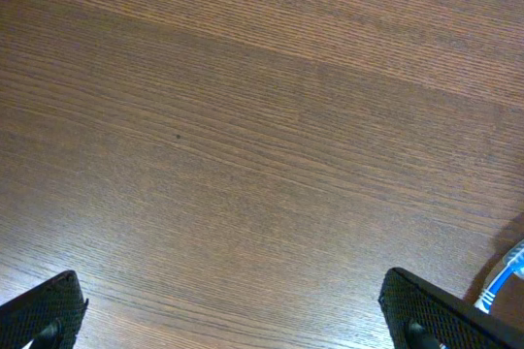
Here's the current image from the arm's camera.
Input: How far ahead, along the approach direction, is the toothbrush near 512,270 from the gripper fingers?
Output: 0.124m
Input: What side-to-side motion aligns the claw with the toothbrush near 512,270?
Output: 0.226m to the right
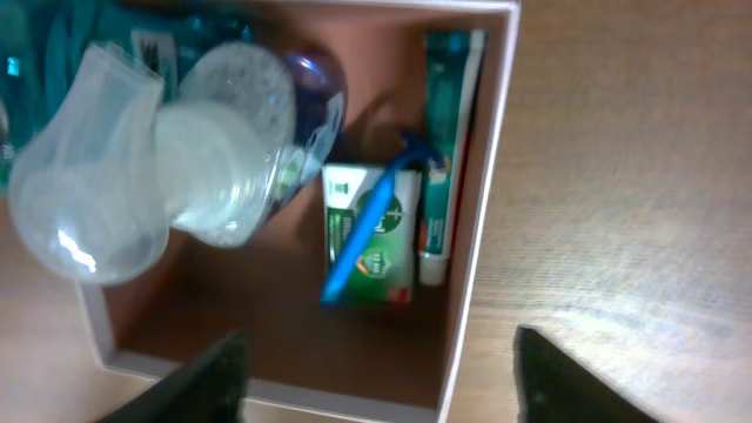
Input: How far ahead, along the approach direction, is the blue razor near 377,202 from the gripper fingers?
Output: 0.124m
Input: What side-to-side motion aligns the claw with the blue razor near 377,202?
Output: 0.002m to the right
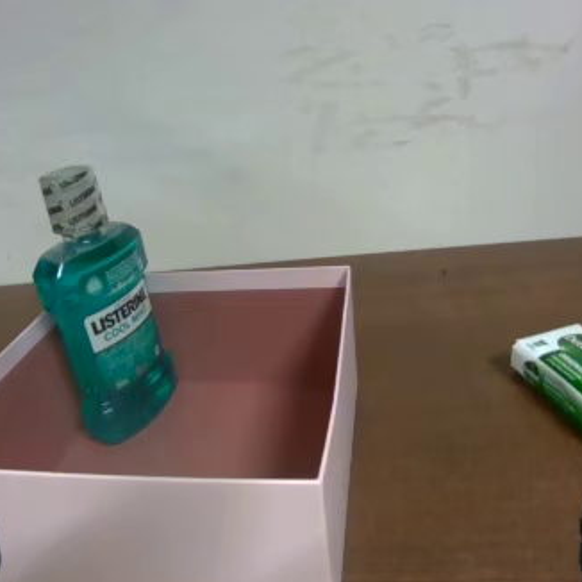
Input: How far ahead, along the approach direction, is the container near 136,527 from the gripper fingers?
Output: 0.110m
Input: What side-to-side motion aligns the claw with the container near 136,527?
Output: 0.057m to the left
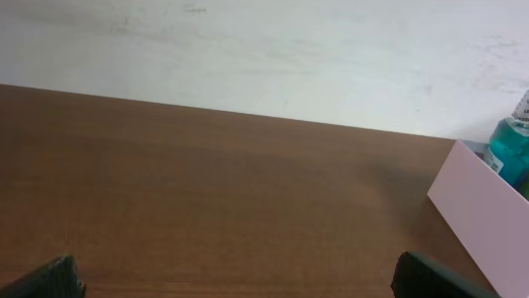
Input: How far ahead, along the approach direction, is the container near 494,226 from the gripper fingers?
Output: 0.210m
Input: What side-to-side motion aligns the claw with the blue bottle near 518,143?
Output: 0.310m to the right
